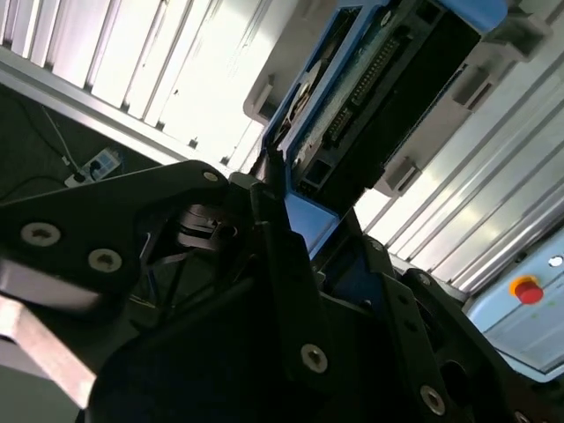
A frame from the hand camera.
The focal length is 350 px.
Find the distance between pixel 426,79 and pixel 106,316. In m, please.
0.101

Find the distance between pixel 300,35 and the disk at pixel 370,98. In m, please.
0.262

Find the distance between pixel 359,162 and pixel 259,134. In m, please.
0.285

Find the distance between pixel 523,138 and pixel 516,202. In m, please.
0.084

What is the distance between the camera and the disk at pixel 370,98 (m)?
0.106

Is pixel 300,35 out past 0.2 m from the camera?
Yes

